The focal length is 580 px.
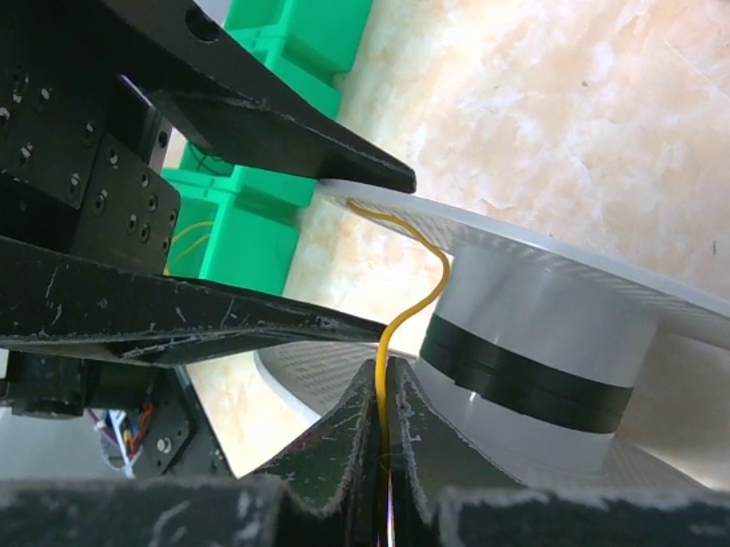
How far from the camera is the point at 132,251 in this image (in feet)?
0.597

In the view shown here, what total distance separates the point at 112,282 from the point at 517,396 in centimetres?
12.4

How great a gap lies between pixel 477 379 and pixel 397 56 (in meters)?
0.342

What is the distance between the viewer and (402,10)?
47.1cm

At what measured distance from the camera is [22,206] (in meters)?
0.151

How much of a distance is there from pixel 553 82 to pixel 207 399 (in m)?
0.395

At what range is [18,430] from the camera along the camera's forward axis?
2.659ft

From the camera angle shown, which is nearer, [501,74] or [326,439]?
[326,439]

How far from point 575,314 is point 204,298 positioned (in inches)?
4.48

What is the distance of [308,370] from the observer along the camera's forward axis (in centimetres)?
20.7

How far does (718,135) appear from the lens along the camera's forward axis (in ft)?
0.938

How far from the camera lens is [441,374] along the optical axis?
0.666 feet

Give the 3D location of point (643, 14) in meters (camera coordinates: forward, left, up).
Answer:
(0.329, -0.163, 0.151)

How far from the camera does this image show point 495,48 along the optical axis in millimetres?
398

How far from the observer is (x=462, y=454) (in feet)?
0.278

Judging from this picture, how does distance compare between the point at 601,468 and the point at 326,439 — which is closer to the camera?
the point at 326,439

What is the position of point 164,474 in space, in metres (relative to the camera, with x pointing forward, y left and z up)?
(0.545, 0.186, -0.188)

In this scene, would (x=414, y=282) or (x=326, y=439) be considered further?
(x=414, y=282)

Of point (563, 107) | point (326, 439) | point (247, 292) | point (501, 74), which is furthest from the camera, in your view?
point (501, 74)

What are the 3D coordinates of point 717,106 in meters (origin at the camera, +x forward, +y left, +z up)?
(0.290, -0.184, 0.087)

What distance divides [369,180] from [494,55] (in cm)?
25.8

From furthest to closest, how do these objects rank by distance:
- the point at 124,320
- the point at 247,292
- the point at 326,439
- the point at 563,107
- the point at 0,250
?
the point at 563,107
the point at 247,292
the point at 124,320
the point at 0,250
the point at 326,439

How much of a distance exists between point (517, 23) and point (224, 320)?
33.1 centimetres
